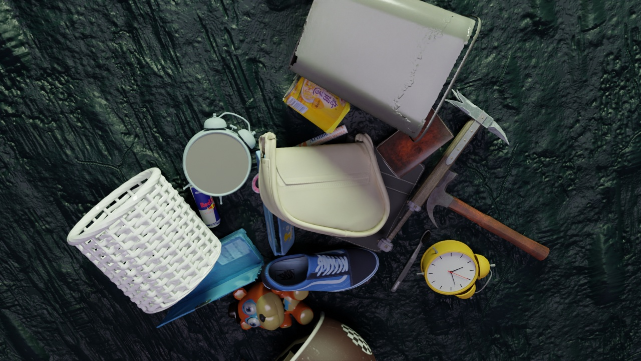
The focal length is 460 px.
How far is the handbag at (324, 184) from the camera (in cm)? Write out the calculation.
Opposite edges: (258, 186), (385, 186)
True size ≈ 22.4 cm
Size in pixels = 385 - 258 = 127 px
Depth = focal length · true size / size in pixels = 460 · 22.4 / 127 = 81.1 cm
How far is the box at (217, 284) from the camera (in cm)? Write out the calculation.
Opposite edges: (166, 313), (264, 264)
True size ≈ 21.8 cm
Size in pixels = √((264 - 166)² + (313 - 264)²) = 110 px
Depth = focal length · true size / size in pixels = 460 · 21.8 / 110 = 91.2 cm
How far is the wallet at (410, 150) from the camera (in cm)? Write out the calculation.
Opposite edges: (385, 163), (442, 121)
True size ≈ 12.6 cm
Size in pixels = √((442 - 385)² + (163 - 121)²) = 71 px
Depth = focal length · true size / size in pixels = 460 · 12.6 / 71 = 81.6 cm
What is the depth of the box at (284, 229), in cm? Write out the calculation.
Opposite edges: (260, 150), (275, 255)
True size ≈ 19.8 cm
Size in pixels = √((275 - 260)² + (255 - 150)²) = 106 px
Depth = focal length · true size / size in pixels = 460 · 19.8 / 106 = 85.9 cm
